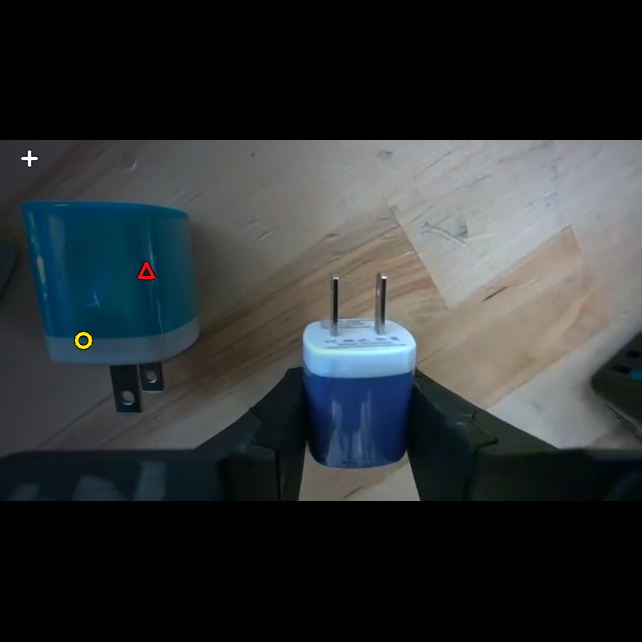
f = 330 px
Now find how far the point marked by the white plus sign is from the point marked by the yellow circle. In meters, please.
0.053 m

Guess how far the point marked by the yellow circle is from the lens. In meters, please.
0.067 m

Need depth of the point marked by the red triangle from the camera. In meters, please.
0.070 m

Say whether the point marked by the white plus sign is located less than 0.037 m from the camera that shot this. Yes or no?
No

